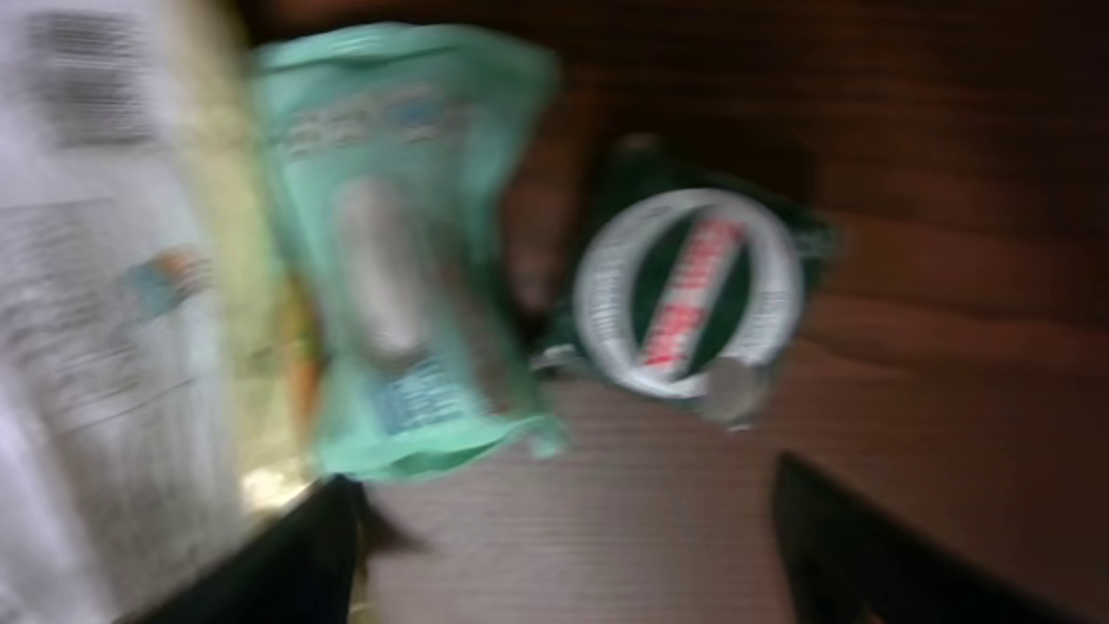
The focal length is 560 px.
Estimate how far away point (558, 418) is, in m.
0.180
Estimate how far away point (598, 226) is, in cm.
14.5
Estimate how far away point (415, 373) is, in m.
0.133
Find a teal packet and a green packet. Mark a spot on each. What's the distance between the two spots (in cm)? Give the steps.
Teal packet: at (399, 104), depth: about 12.7 cm
Green packet: at (706, 252), depth: about 14.3 cm
Difference across the image: about 8.1 cm
Depth difference = 14.3 - 12.7 = 1.6 cm
Straight-line distance = sqrt(difference across the image^2 + depth difference^2) = sqrt(8.1^2 + 1.6^2) = 8.3 cm
